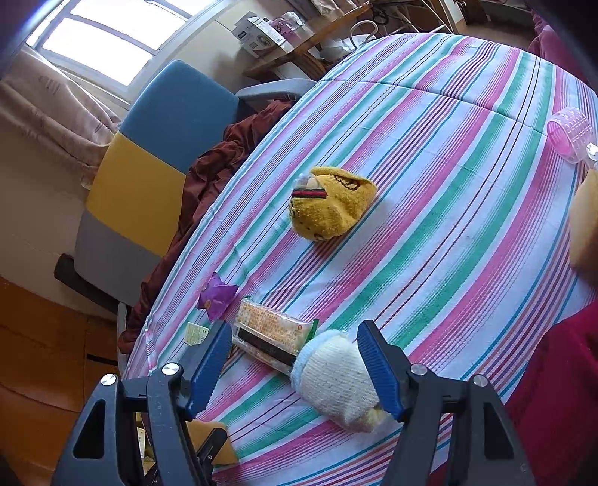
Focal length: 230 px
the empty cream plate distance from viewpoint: No empty cream plate visible.
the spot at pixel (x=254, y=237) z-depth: 295 mm.
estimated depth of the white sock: 126 mm.
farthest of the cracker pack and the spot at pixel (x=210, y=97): The spot at pixel (x=210, y=97).
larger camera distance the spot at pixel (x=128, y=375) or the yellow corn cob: No yellow corn cob in this image.
